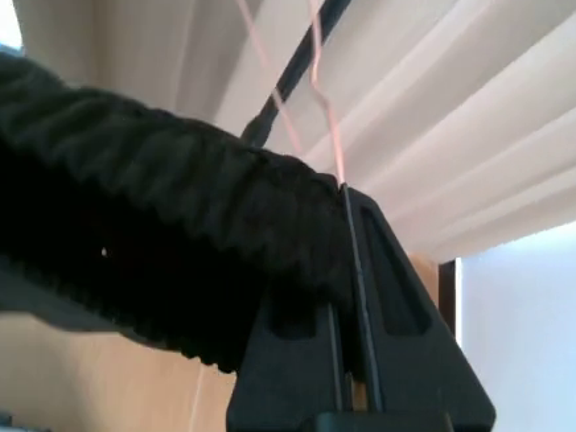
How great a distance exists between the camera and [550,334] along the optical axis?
118.8cm

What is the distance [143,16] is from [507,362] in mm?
1357

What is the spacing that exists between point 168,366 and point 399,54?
1035 mm

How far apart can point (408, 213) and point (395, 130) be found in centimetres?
48.2

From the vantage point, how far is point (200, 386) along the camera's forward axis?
1259 millimetres

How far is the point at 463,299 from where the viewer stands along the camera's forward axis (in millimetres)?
1541

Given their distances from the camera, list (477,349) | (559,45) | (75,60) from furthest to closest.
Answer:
(477,349), (75,60), (559,45)

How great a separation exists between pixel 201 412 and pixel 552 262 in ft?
3.696

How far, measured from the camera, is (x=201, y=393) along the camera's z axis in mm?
1256

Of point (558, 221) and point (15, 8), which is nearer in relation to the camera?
point (15, 8)

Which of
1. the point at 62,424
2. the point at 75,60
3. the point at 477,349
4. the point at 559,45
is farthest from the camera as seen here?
the point at 477,349

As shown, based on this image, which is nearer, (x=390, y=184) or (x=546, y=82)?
(x=546, y=82)

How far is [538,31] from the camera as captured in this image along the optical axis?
0.631 m

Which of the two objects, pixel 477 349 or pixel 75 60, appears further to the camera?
pixel 477 349

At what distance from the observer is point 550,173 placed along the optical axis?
3.263 ft

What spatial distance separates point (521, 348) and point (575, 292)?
0.242 metres

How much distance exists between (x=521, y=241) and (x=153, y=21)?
1.242 meters

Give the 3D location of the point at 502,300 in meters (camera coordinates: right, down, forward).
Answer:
(0.710, 0.280, 1.372)

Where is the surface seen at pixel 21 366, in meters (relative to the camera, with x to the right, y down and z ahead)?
(-0.691, 0.393, 1.116)

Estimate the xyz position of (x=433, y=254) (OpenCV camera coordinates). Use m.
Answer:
(0.572, 0.151, 1.638)

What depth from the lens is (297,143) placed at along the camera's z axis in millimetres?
1018

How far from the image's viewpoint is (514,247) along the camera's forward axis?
4.488ft

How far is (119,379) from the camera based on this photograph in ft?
3.904
